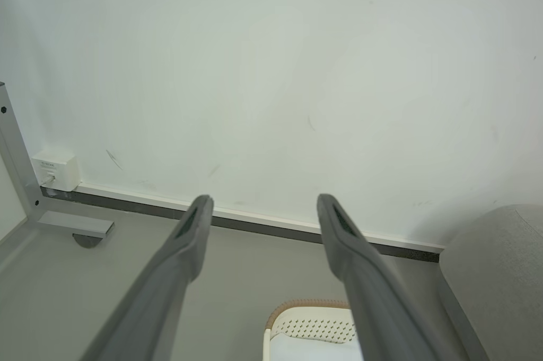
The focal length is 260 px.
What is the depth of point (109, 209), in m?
0.757
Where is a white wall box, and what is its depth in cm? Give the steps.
Position in the image: (55, 169)
Edge pixels: (55, 148), (55, 189)
Apparent span = 189 - 148 = 41 px
Actual span ~ 10.9 cm
Distance from the camera = focal length * actual span / apparent span = 260 * 10.9 / 41 = 69.1 cm
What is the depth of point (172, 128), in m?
0.625
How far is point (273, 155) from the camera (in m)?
0.651
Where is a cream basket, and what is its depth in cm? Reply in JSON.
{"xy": [311, 326], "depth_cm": 49.3}
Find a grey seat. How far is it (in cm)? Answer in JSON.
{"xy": [517, 270], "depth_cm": 46.8}
